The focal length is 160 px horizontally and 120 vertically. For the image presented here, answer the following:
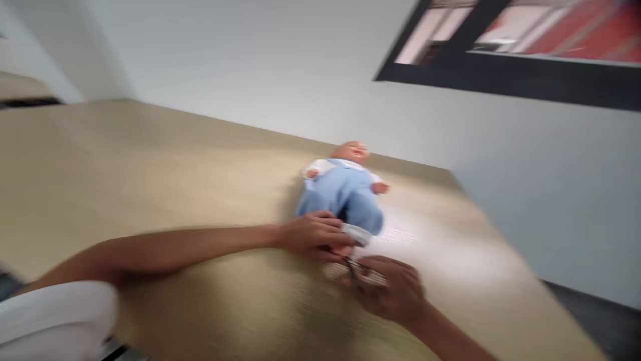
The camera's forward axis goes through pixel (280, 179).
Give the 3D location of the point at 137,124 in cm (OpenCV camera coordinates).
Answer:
(-58.8, -30.1, 63.8)

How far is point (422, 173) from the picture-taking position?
1.976 ft

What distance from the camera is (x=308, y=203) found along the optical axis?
12.33 inches

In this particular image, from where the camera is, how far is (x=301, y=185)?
1.383 feet

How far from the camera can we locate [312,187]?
0.33m

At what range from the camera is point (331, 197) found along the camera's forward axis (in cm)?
31.1

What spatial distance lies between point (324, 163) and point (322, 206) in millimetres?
200

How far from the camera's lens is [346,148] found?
1.560 feet

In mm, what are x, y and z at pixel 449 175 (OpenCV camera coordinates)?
(667, -23, 611)

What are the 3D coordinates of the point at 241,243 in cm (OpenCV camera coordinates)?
(-6.2, 13.2, 24.6)

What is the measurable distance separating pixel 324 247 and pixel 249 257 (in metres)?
0.12

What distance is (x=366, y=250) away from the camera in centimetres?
63.2

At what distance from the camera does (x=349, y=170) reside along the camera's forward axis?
1.274 ft

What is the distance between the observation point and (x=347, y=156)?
1.528ft
